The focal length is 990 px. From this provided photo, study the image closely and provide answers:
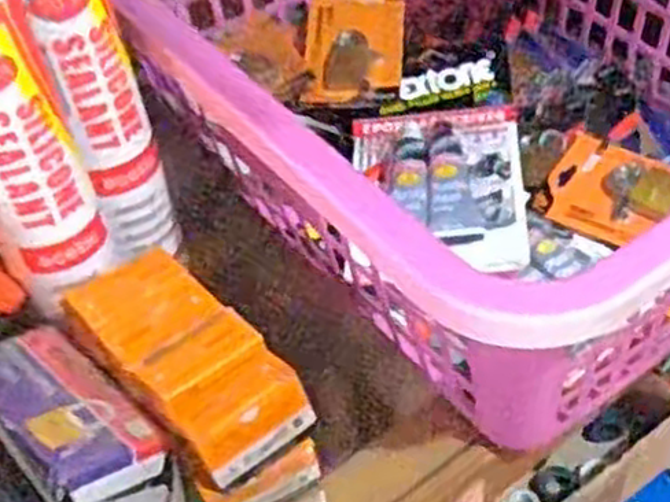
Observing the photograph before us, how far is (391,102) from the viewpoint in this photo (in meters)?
0.59

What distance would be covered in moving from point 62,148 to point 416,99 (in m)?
0.22

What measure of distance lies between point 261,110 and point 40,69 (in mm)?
86

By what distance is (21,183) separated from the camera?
44.4 centimetres

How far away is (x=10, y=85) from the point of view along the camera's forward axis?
41.8cm

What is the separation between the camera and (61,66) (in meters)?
0.46

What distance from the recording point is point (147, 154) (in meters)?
0.52

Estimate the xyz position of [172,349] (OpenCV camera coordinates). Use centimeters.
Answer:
(-6.8, 4.3, 44.5)

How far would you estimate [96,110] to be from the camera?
481 millimetres

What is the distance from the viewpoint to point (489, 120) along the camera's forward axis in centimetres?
56.8

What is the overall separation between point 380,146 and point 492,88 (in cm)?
7.8

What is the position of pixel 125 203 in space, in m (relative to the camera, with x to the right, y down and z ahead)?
(-0.100, -0.022, 0.520)

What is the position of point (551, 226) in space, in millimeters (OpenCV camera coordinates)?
(121, -14, 542)

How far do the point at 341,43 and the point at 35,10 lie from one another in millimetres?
219

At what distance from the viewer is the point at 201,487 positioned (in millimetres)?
434

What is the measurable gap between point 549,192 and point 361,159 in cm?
10.9

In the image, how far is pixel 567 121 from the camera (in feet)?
1.99

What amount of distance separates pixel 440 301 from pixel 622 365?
0.426ft
